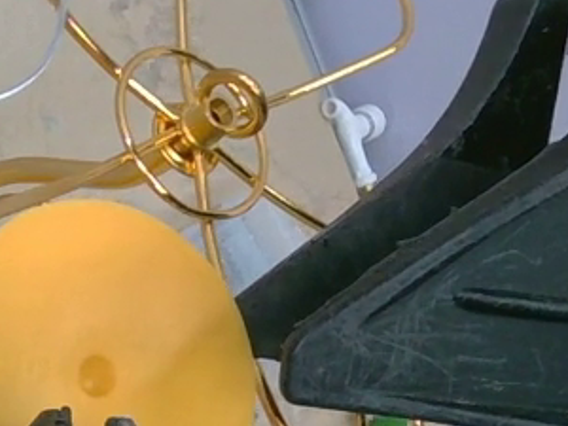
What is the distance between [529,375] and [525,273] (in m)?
0.019

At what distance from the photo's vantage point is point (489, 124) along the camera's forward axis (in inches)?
8.15

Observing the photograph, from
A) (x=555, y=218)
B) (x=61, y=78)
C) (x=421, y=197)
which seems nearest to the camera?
(x=555, y=218)

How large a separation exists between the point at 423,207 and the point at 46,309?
91 mm

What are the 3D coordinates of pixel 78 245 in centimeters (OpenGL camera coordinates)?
(-4.3, -0.7, -16.5)

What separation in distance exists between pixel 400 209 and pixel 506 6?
67 mm

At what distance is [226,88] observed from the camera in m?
0.237

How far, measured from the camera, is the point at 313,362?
0.150 m

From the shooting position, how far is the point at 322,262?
0.194 meters

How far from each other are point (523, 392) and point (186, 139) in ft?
0.407

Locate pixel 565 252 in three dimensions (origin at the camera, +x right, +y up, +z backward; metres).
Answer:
(0.051, -0.008, -0.163)

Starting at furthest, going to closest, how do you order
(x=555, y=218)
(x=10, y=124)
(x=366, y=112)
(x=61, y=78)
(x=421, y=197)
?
(x=366, y=112)
(x=61, y=78)
(x=10, y=124)
(x=421, y=197)
(x=555, y=218)

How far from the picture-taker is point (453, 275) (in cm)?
15.8

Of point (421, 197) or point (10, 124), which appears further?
point (10, 124)

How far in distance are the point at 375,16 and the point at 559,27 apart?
0.719 m

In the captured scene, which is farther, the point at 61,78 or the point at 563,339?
the point at 61,78

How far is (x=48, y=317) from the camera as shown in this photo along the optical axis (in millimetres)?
158

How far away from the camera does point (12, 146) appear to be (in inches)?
22.91

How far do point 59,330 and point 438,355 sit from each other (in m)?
0.073

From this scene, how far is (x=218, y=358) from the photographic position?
18.0 centimetres

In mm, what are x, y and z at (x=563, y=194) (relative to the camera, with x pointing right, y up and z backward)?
(50, 3, -162)

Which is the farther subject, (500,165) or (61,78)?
(61,78)

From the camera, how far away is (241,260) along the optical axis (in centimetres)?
65.5
